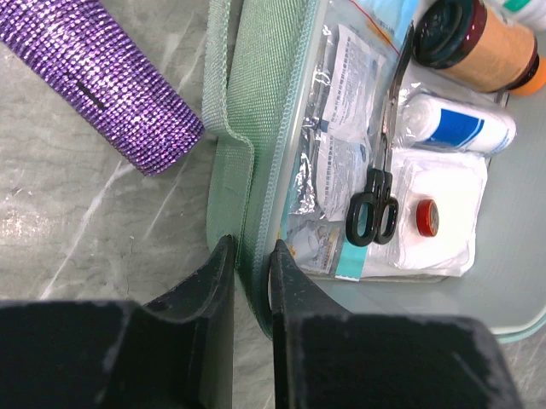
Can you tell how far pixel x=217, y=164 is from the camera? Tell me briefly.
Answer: About 17.9 cm.
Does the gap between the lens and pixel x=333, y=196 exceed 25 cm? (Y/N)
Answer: N
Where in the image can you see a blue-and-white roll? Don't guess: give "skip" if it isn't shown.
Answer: x=461, y=123
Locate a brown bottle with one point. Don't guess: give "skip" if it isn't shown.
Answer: x=477, y=43
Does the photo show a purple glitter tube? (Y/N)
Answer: Y
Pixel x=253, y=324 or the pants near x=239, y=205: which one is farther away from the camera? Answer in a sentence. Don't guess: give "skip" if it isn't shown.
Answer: skip
